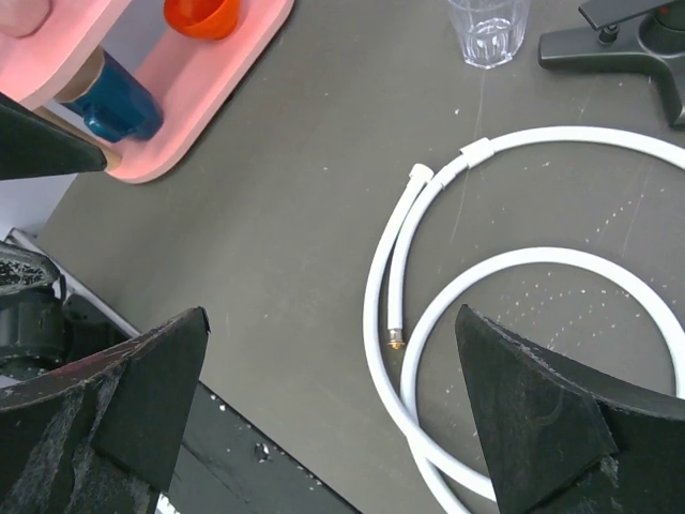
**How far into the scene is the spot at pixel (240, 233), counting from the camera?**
20.2in

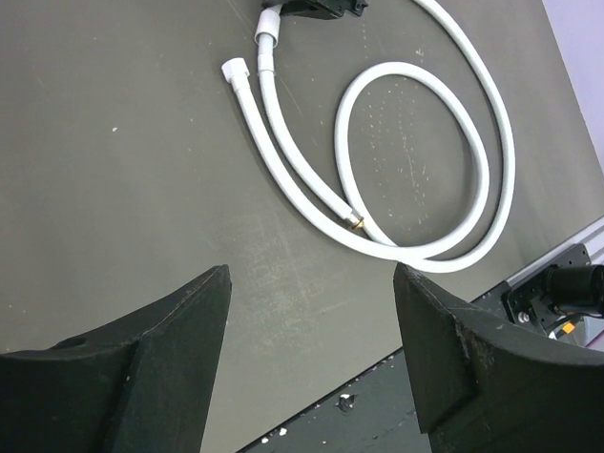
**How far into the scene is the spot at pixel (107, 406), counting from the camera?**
2.5in

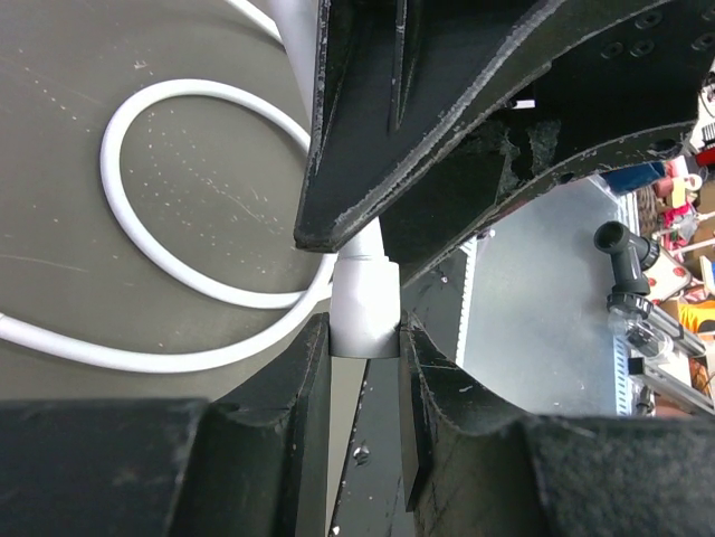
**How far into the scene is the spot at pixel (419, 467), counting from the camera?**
3.1in

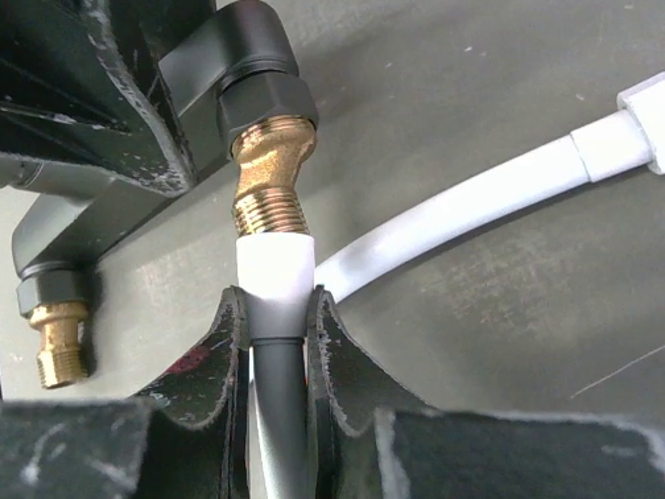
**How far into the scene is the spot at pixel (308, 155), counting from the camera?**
6.1in

